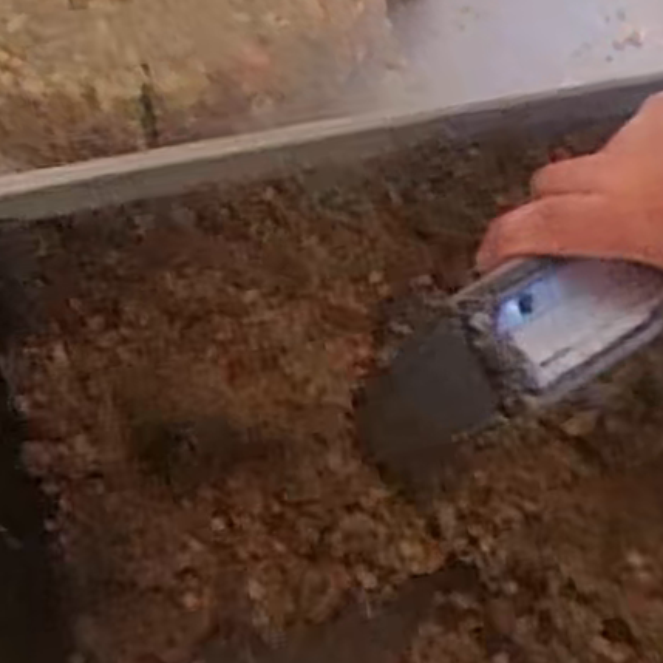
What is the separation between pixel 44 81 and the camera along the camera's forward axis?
1.694 ft

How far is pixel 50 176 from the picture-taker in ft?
1.630

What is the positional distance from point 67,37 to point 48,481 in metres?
0.247

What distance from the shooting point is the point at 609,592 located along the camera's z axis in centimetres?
63.4

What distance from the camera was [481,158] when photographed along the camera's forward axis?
63.6 cm

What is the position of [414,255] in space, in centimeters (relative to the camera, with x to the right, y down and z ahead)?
(4.6, -4.2, 63.8)

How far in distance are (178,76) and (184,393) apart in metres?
0.199

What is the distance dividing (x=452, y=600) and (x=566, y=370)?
230 mm

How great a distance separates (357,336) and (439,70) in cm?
14.8

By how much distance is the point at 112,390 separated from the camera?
2.087 feet

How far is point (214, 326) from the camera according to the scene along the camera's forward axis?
0.631 meters

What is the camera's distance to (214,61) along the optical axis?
51.7 centimetres

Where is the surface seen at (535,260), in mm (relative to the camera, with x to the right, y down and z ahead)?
(84, -29, 473)

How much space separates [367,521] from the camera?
26.20 inches

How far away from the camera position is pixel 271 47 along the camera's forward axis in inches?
20.72

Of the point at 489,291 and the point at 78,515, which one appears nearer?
the point at 489,291

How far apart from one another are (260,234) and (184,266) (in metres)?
0.046

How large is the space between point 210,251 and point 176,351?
6.0 cm

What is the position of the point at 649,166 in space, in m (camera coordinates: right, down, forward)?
(0.133, -0.069, 0.471)

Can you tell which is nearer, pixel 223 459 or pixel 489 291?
pixel 489 291
